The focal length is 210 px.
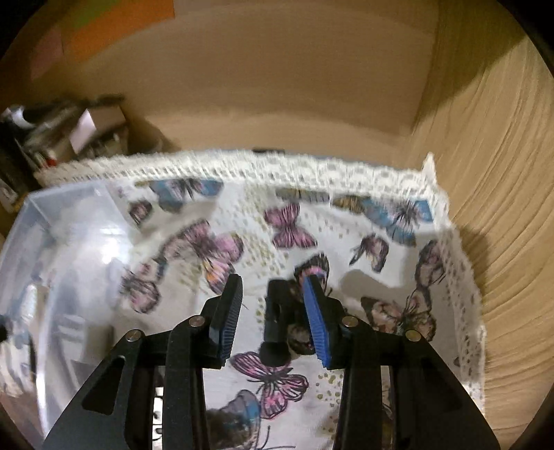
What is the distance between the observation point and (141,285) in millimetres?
156

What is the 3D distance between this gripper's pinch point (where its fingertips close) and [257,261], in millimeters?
49

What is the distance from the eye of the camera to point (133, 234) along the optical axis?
0.183 metres

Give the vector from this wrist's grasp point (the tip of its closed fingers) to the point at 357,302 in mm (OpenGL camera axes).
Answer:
(66, -20, -22)

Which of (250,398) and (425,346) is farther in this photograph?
(250,398)

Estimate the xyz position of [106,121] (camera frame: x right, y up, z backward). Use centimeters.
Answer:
(-23.7, 15.5, -20.8)

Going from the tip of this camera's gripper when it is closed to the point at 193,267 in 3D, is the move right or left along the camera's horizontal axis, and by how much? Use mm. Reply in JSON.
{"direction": "left", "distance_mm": 67}

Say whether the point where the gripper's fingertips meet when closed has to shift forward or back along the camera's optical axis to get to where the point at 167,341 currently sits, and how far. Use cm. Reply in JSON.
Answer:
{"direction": "back", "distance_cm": 6.3}

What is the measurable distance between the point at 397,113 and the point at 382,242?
0.593ft

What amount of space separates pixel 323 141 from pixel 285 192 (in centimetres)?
11.6

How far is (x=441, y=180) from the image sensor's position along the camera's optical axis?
0.557 ft

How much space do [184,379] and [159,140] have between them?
1.116 feet

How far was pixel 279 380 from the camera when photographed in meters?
0.119

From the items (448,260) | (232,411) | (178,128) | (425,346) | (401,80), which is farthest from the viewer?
(178,128)

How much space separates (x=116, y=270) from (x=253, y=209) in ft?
0.489

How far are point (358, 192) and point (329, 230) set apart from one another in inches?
2.37

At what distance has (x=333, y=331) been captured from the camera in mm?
73

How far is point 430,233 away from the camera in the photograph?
7.00 inches

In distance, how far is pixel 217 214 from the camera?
0.204 metres

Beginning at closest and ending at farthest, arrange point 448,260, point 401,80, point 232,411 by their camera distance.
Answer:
1. point 232,411
2. point 448,260
3. point 401,80

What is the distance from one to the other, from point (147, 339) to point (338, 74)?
0.954 ft

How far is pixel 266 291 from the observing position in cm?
16.0

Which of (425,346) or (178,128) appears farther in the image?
(178,128)

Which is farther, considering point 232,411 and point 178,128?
point 178,128

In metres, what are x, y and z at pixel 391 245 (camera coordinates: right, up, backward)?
(0.113, -0.015, -0.180)

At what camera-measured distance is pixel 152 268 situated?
167 millimetres

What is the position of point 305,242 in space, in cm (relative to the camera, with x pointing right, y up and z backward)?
(3.0, -1.1, -18.5)
